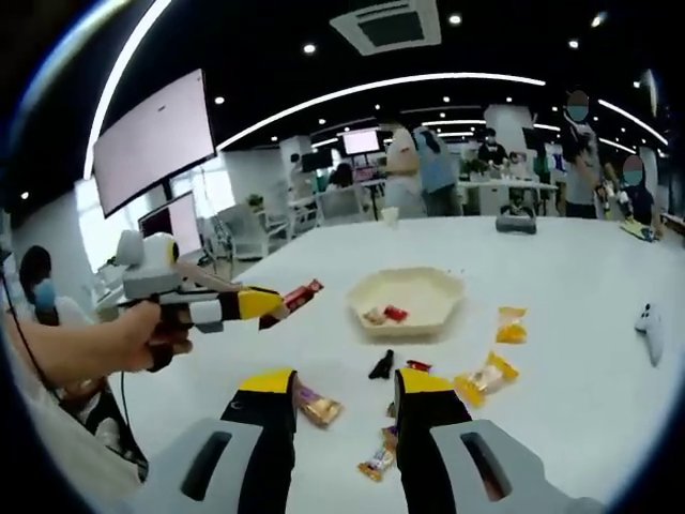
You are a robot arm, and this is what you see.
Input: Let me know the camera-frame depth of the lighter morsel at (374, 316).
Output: 15.1 inches
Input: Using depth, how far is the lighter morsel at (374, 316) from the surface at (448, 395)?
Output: 12.2 inches
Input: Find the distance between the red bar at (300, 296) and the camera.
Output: 9.8 inches
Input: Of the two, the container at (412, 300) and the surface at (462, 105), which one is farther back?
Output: the surface at (462, 105)
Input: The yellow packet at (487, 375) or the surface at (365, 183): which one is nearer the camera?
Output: the yellow packet at (487, 375)
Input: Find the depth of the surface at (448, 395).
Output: 2.9 inches
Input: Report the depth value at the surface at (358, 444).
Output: 7.3 inches
